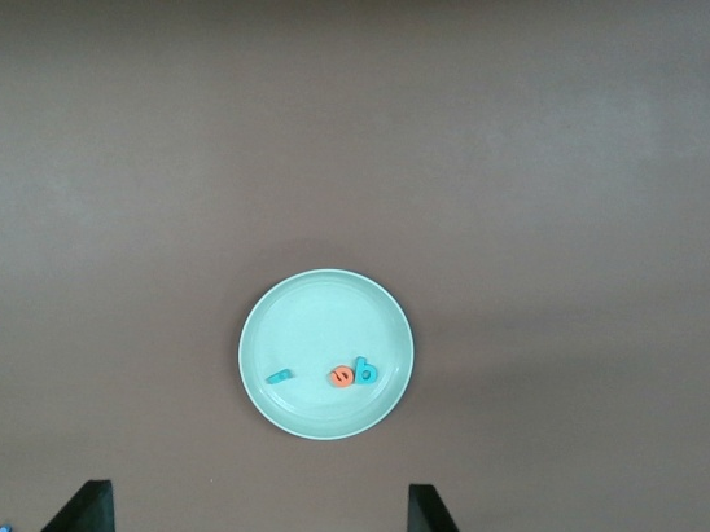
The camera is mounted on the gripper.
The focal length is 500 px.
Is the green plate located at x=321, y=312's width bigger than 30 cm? no
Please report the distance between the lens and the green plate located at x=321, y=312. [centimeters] 58.3 cm
